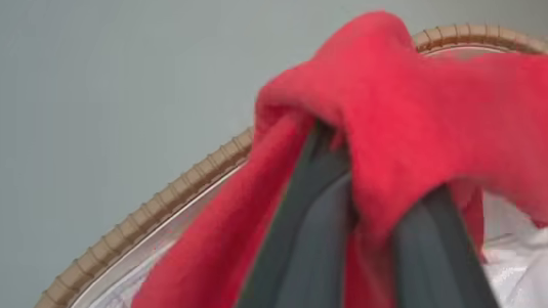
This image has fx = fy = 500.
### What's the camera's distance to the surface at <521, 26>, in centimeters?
The camera is 38.7 centimeters from the surface at <521, 26>.

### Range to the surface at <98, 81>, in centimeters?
About 41.2 centimeters.

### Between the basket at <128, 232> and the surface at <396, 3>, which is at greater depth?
My answer is the surface at <396, 3>.

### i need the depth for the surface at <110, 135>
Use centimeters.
The depth is 39.9 centimeters.

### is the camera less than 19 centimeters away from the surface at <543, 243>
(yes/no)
no

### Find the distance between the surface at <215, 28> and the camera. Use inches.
Roughly 16.3 inches from the viewpoint.

